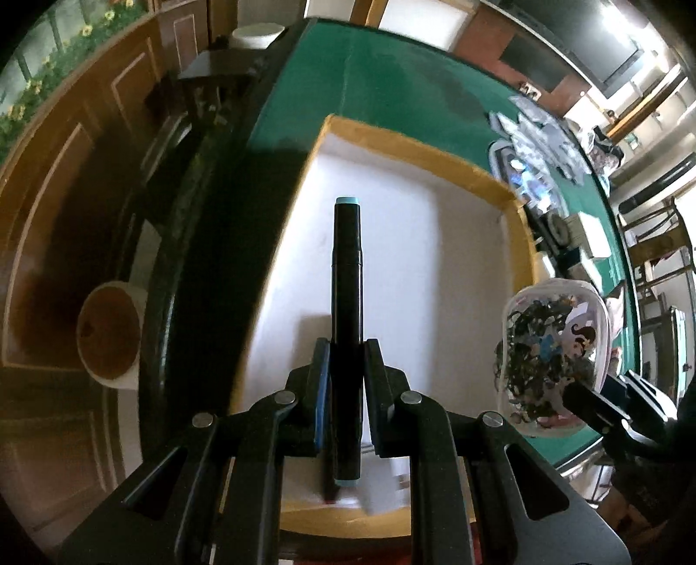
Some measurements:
How much distance separates the camera from the spot at 529,232? 0.220 m.
Checking: how far is the spot at 369,234 from my camera right now? 0.225 m.
Please compute the straight-line distance between the spot at 182,224 and the spot at 369,234. 0.161 m.
Tell me if the spot at 542,307 is beyond 0.3 m from the camera. No.
i need the depth for the spot at 387,170 0.241 m.
How far does the camera sit from the spot at 319,171? 0.230 m.
The spot at 542,307 and the spot at 529,232: distance? 0.139 m.
Estimate depth: the spot at 557,209. 0.325 m.
